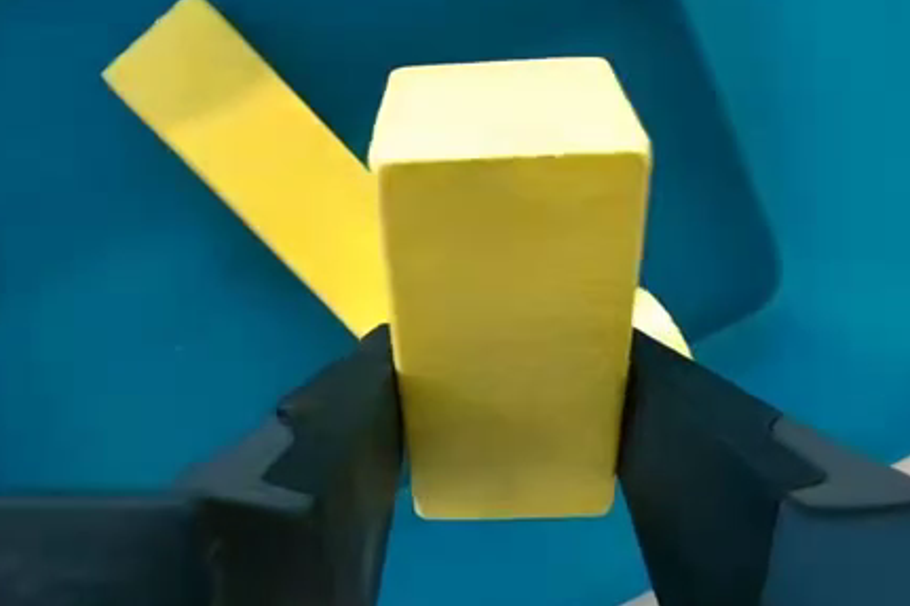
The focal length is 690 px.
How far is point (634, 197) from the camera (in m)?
0.07
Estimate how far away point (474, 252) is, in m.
0.08
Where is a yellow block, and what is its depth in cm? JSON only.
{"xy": [509, 146], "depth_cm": 7.3}
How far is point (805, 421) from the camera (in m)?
0.15
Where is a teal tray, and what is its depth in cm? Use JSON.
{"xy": [53, 298], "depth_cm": 17.2}
